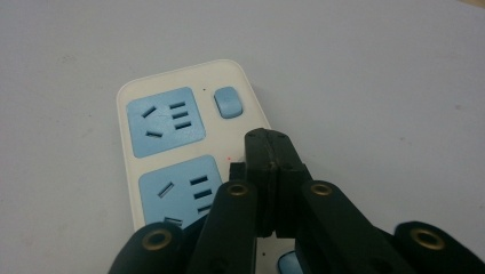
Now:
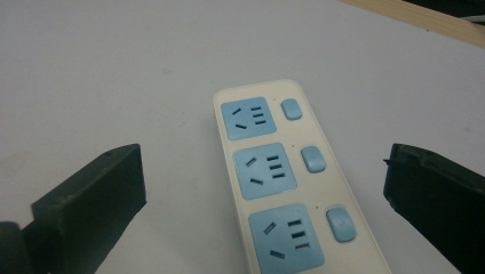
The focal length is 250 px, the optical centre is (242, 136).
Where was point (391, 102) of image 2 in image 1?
[365, 78]
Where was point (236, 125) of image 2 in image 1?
[147, 132]
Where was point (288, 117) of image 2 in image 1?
[224, 114]
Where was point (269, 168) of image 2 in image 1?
[193, 197]
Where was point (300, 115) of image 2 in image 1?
[240, 111]
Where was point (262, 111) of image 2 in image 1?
[186, 108]
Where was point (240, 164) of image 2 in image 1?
[150, 195]
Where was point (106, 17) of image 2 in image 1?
out of view
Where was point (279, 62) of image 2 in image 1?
[223, 36]
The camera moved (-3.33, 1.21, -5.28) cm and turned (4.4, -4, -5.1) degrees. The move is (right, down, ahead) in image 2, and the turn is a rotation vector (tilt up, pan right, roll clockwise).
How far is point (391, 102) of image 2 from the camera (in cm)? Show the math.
Match in image 1: (365, 78)
Lens distortion: small
With the camera's turn undone = (365, 78) rotated by (-4.4, 4, 5.1) degrees = (390, 108)
Disparity in y = 108 − 102 = 6 px, too small to triangulate
Estimated depth ≈ 22.6 cm
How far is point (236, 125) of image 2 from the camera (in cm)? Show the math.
Match in image 1: (147, 132)
Lens distortion: small
With the camera's turn undone = (147, 132) rotated by (-4.4, 4, 5.1) degrees = (166, 144)
Disparity in x = 166 − 236 = -70 px
Pixels from centre = 166 − 242 = -76 px
Depth = (focal length × move right − pixels from centre × move ahead) ÷ disparity = (250 × (-3.33) − (-76) × (-5.28)) ÷ (-70) = (-832.5 − 401.28) ÷ (-70) = -1233.78 ÷ (-70) = 17.6 cm
